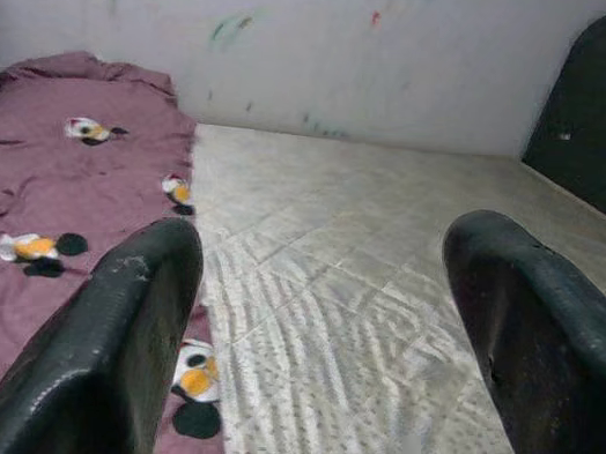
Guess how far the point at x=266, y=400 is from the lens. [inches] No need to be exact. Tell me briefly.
From the viewpoint of this photo, the point at x=266, y=400 is 22 in away.
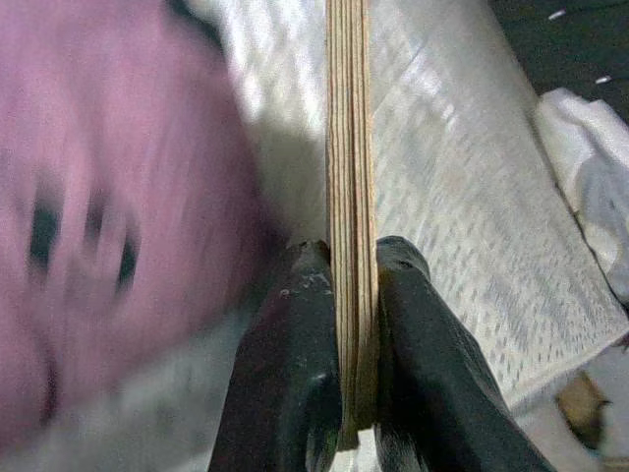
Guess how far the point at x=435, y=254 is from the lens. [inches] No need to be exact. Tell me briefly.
From the viewpoint of this photo, the point at x=435, y=254 is 13 in away.
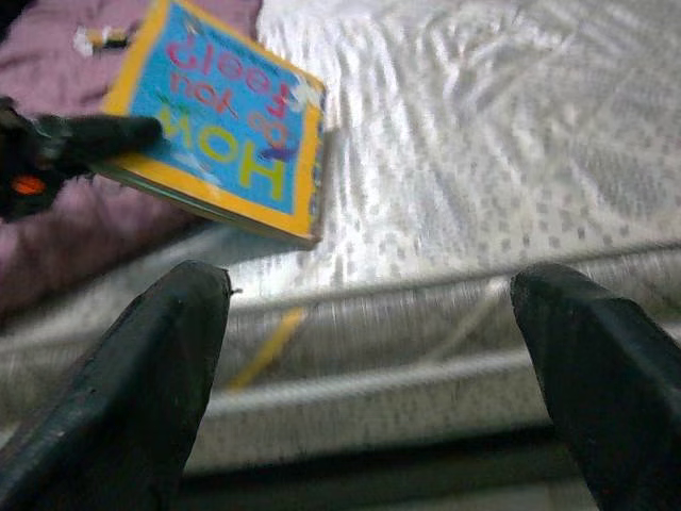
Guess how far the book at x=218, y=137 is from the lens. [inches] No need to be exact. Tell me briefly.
From the viewpoint of this photo, the book at x=218, y=137 is 13 in away.
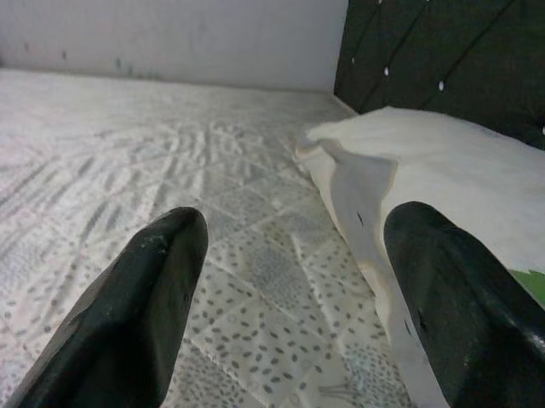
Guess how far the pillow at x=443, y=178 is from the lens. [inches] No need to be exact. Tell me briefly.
From the viewpoint of this photo, the pillow at x=443, y=178 is 14 in away.
